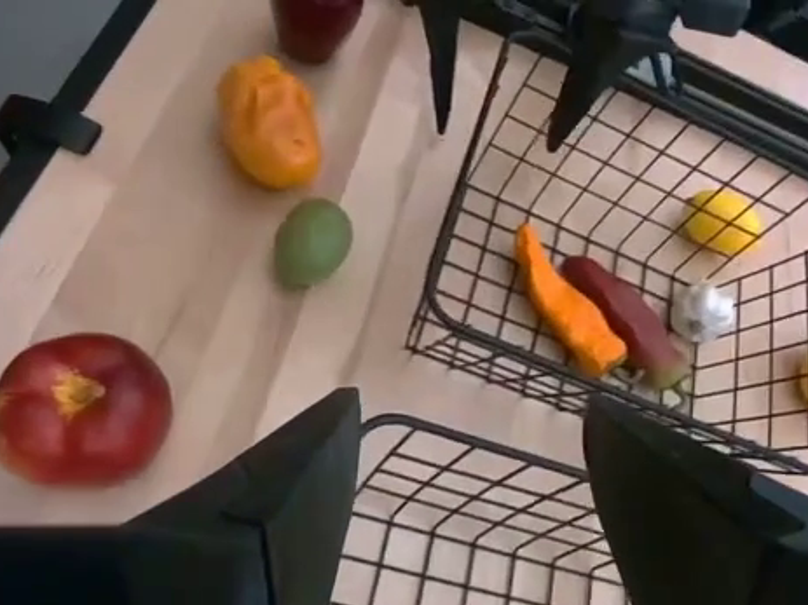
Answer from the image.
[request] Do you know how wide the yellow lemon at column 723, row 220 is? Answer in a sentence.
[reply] A gripper closing on the yellow lemon at column 723, row 220 needs an opening of about 6.8 centimetres.
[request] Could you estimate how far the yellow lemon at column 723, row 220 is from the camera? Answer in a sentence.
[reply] The yellow lemon at column 723, row 220 lies at roughly 47.5 centimetres from the camera.
